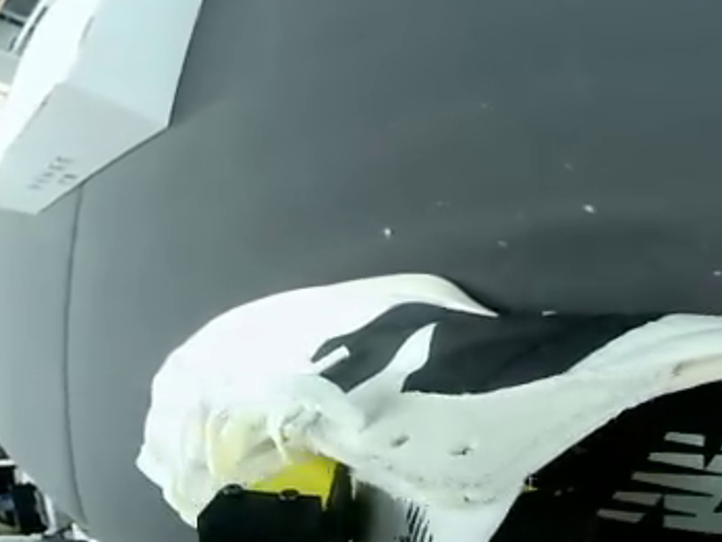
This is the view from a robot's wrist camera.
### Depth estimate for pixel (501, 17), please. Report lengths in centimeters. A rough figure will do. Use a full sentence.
The camera sees pixel (501, 17) at a depth of 18 cm.

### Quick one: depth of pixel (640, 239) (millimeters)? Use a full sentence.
The distance between the lens and pixel (640, 239) is 138 mm.

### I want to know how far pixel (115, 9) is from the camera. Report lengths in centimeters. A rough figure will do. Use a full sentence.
Pixel (115, 9) is at a depth of 26 cm.

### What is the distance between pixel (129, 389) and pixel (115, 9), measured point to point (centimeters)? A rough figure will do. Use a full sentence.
From pixel (129, 389) to pixel (115, 9) it is 29 cm.

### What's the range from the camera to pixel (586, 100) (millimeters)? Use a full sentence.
The camera is separated from pixel (586, 100) by 155 mm.

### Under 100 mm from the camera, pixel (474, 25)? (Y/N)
N

